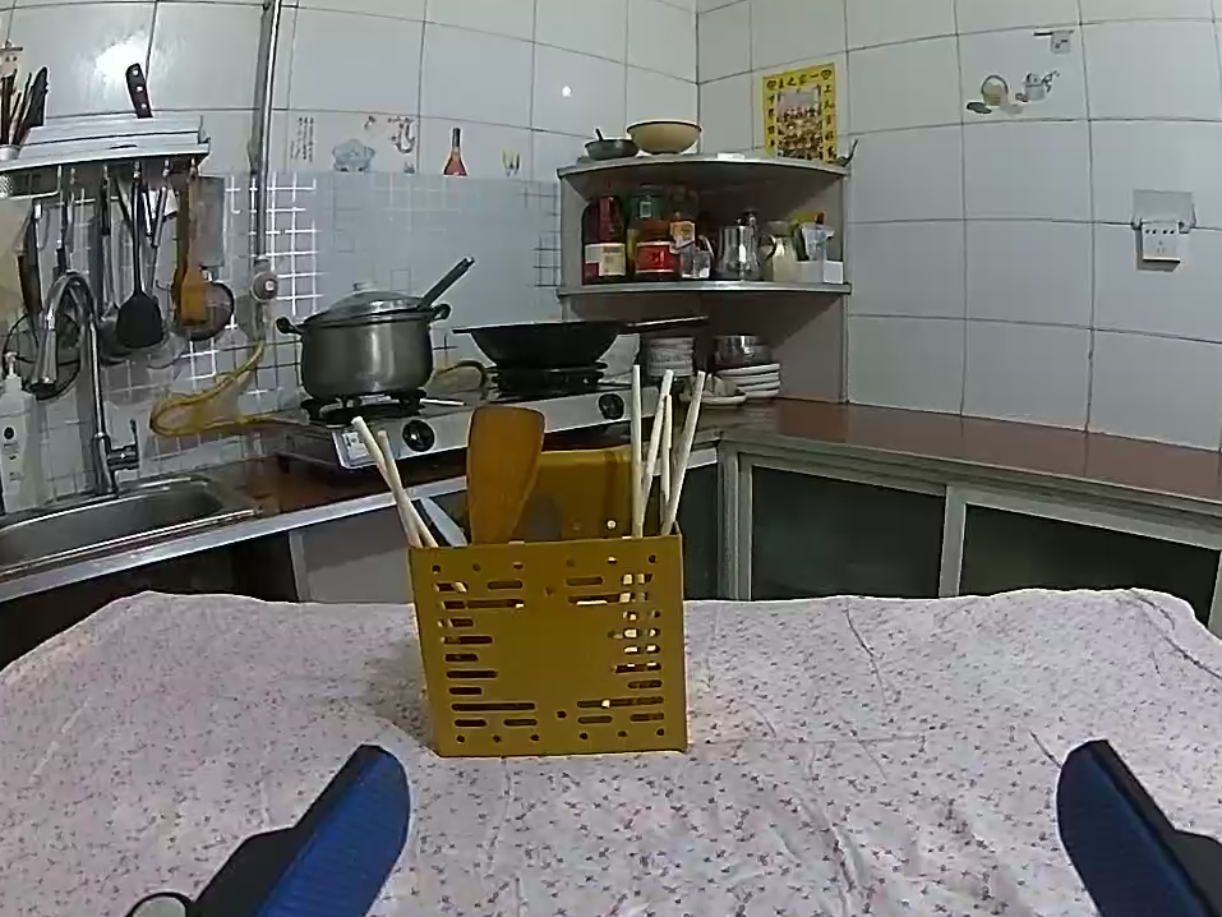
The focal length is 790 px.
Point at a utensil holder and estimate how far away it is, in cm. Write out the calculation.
Position in the image: (550, 648)
Endpoints: (421, 653), (683, 642)
Apparent span = sqrt((683 - 421)^2 + (653 - 642)^2) = 262 px
True span ≈ 15.0 cm
Distance from the camera = focal length * true span / apparent span = 790 * 15.0 / 262 = 45.2 cm
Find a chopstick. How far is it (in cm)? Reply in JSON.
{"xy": [409, 521], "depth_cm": 41.5}
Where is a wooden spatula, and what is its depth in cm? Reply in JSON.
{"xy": [502, 429], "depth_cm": 45.6}
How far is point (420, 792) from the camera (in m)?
0.40
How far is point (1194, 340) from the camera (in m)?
1.46
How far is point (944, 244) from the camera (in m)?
1.80
